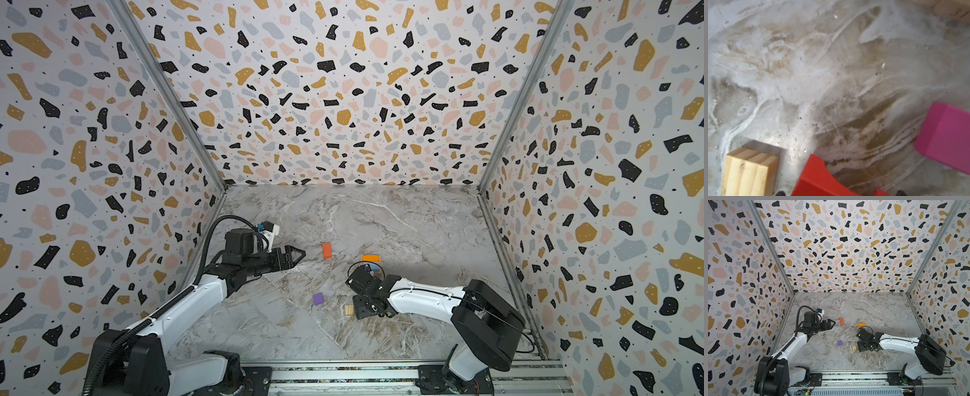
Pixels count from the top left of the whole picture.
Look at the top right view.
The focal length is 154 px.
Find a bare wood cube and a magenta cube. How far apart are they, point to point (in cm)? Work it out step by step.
Bare wood cube: at (749, 177), depth ≈ 9.8 cm
Magenta cube: at (957, 137), depth ≈ 8.3 cm
Offset in the image plane ≈ 12.4 cm
Depth offset = 9.8 − 8.3 = 1.5 cm
Straight-line distance = √(offset in the image plane² + depth offset²) = √(12.4² + 1.5²) = 12.5 cm
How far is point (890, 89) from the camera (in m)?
0.10
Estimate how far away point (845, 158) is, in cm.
10.6
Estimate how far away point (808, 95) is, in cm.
10.2
